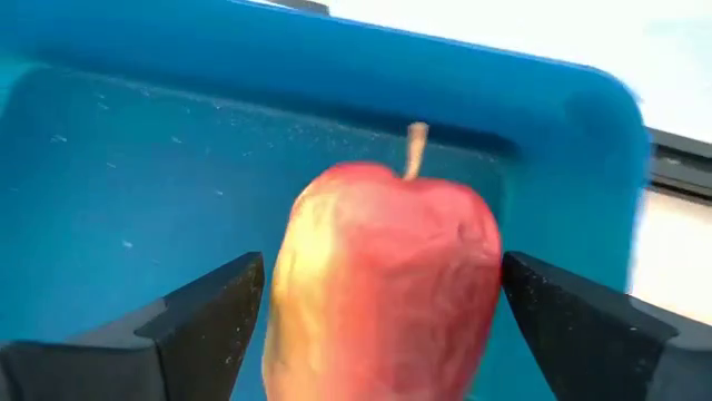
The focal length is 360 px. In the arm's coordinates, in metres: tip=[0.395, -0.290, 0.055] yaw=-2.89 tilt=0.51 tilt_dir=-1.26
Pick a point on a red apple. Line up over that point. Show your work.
Red apple: at (384, 279)
Spot straight below the gripper: (388, 263)
Gap right in the image ≈ -0.002 m
Gap up in the image ≈ -0.004 m
Image right, in the arm's axes = (cos(yaw), sin(yaw)) = (cos(-2.89), sin(-2.89)) = (-0.969, -0.249)
Image up, in the arm's axes = (-sin(yaw), cos(yaw)) = (0.249, -0.969)
Move = gap right × image right + gap up × image up = -0.002 × (-0.969, -0.249) + (-0.004) × (0.249, -0.969) = (0.001, 0.004) m
Goal = tip + move = (0.395, -0.290) + (0.001, 0.004) = (0.396, -0.286) m
Length of the move = √(0.001² + 0.004²) = 0.004 m
Lined up before moving (within 0.02 m)? 0.004 < 0.02, so yes
